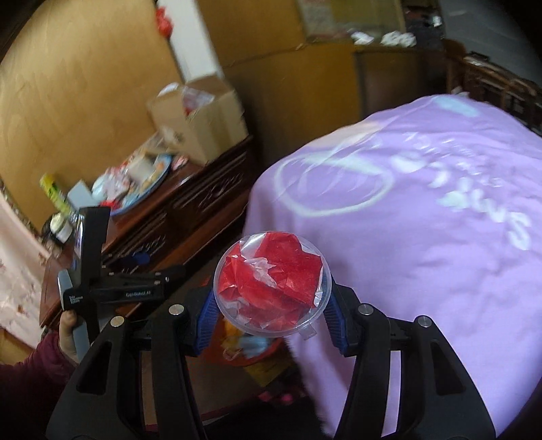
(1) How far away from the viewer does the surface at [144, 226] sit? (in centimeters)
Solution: 55.3 centimeters.
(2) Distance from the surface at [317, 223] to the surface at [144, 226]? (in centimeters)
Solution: 55.1 centimeters.
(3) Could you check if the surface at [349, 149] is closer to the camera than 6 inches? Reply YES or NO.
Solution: NO.
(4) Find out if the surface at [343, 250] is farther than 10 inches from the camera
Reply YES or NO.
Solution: NO.
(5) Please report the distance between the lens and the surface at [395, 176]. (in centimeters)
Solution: 22.6 centimeters.
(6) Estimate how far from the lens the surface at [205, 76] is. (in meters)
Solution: 0.531 meters.
